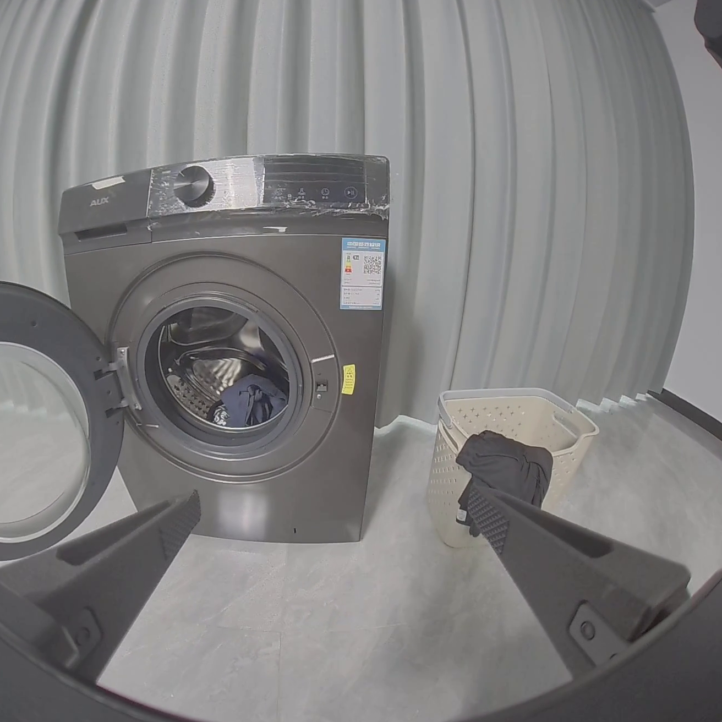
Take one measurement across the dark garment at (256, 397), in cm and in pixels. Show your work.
Physical size ≈ 14.1 cm
Edges: (226, 408), (280, 390)
Size in pixels = √((280 - 226)² + (408 - 390)²) = 57 px
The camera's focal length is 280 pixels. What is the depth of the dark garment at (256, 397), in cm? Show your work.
Distance = focal length × physical size / size in pixels = 280 × 14.1 / 57 = 69.3 cm
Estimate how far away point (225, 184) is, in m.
0.37
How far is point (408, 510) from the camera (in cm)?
75.4
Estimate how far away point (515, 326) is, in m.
1.05
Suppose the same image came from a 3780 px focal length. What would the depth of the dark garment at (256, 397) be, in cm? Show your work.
Distance = focal length × physical size / size in pixels = 3780 × 14.1 / 57 = 935.1 cm
